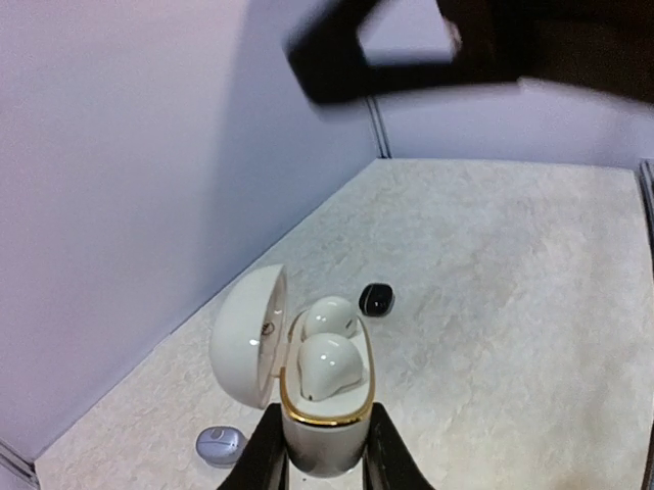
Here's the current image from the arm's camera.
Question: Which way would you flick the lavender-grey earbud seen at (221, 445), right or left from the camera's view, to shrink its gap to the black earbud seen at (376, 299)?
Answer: right

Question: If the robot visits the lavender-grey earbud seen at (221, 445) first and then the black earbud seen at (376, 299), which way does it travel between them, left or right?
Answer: right

